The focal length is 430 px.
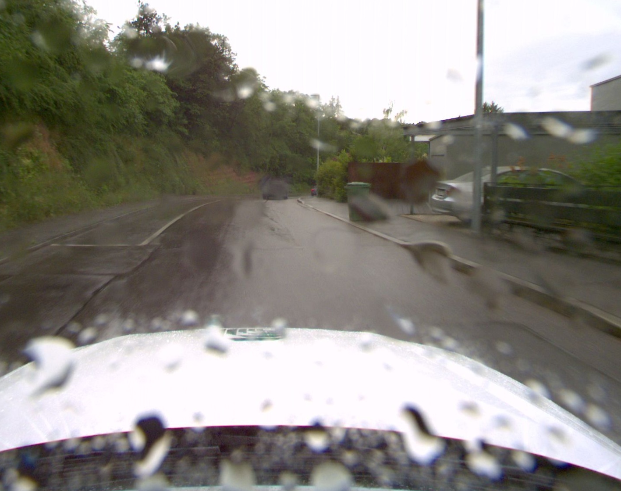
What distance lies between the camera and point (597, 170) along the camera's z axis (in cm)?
758

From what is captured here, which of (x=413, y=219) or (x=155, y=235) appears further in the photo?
(x=413, y=219)

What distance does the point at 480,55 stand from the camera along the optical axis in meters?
8.28

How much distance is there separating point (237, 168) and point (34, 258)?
48530 millimetres

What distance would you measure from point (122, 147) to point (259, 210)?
9895 millimetres

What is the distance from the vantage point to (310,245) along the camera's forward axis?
8571mm

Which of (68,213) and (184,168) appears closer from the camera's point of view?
(68,213)

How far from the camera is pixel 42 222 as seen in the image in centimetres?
996

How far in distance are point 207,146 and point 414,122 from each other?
35.6 metres

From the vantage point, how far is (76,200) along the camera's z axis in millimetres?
13035

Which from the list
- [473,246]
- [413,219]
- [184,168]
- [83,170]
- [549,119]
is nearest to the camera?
[473,246]

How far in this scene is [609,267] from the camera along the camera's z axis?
19.9 ft

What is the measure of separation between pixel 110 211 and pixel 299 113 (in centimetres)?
6760

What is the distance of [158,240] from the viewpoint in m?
8.66

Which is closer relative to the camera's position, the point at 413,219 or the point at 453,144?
the point at 413,219

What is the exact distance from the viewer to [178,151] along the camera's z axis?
34.6 m

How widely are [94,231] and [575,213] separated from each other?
9.43 m

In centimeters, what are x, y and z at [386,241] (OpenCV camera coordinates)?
(147, -13, 925)

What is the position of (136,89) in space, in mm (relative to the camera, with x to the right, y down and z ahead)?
(-11502, -9969, 25392)

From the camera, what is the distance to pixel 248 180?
5605 cm

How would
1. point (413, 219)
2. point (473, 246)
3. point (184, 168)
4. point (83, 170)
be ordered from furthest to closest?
1. point (184, 168)
2. point (83, 170)
3. point (413, 219)
4. point (473, 246)

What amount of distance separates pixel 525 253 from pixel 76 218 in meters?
10.7

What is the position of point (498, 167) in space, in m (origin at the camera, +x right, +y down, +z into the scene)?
(4.26, -1.85, 10.54)
